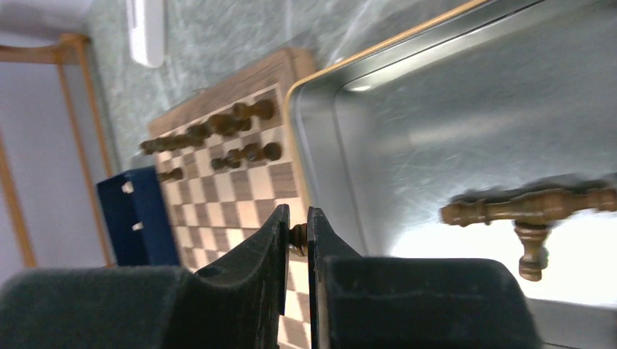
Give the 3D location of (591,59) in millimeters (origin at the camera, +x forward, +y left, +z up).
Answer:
(144, -128, 52)

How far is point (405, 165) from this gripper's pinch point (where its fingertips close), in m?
0.10

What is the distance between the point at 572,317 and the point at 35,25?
0.85 meters

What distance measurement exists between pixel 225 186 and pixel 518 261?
0.851ft

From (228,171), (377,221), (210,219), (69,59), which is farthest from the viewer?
(69,59)

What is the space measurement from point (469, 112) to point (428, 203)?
0.06m

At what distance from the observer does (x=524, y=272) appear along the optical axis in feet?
0.55

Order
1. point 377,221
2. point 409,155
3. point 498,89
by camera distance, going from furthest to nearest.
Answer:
point 377,221
point 409,155
point 498,89

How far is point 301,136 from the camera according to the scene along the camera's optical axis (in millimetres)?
210

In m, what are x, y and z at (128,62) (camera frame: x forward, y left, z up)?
(0.488, 0.290, 0.173)

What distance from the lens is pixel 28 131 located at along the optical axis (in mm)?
623

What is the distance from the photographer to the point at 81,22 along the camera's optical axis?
0.58 metres

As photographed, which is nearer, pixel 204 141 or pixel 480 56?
pixel 480 56

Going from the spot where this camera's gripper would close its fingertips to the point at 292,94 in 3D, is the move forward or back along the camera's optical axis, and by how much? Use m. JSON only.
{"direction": "forward", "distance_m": 0.050}

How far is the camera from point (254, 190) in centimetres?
29.6

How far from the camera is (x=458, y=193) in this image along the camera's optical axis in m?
0.20

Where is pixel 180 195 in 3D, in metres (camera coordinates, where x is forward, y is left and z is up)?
(0.403, 0.172, -0.029)

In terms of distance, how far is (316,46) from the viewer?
248mm

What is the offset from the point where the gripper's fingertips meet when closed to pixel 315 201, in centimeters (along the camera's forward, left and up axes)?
(6.3, -0.7, -0.1)

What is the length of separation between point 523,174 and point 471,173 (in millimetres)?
27

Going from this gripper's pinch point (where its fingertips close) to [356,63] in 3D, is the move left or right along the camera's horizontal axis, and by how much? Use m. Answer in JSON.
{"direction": "right", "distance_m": 0.029}

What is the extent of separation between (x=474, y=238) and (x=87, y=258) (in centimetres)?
79.6

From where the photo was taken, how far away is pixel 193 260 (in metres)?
0.42

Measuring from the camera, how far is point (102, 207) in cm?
54.2

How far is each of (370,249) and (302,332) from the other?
0.373 ft

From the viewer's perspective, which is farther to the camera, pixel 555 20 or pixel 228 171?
pixel 228 171

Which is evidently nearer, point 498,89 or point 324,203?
point 498,89
